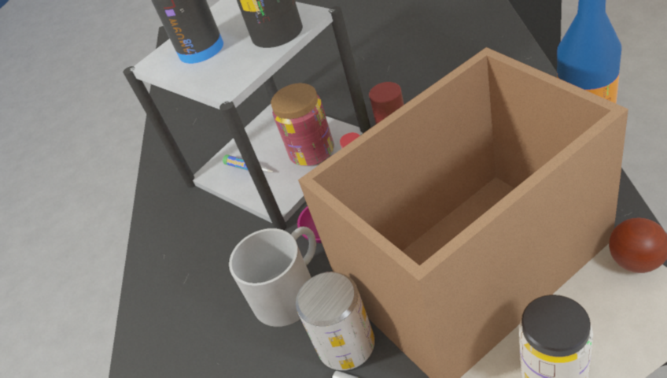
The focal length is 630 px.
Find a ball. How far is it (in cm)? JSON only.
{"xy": [639, 245], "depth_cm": 73.7}
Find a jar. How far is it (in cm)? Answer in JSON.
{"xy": [555, 339], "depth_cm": 62.9}
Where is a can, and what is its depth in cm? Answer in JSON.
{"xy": [336, 320], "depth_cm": 70.5}
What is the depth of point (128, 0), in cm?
362.7
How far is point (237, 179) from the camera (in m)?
1.05
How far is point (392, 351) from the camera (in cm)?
78.3
